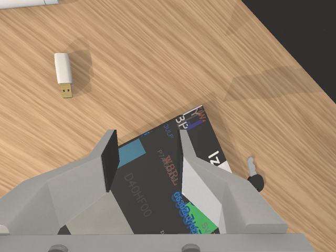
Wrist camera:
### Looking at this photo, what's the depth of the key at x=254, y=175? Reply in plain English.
Roughly 243 mm.

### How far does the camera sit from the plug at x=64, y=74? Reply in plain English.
Somewhere near 172 mm.

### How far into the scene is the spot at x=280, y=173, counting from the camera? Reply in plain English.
259 mm.

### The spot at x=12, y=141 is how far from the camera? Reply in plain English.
Close to 172 mm.

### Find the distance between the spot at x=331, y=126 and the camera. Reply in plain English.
287 mm.

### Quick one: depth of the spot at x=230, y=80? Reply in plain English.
Maybe 237 mm.

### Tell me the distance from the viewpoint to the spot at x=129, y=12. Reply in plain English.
Estimated at 202 mm.

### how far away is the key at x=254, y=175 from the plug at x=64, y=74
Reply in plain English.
~227 mm

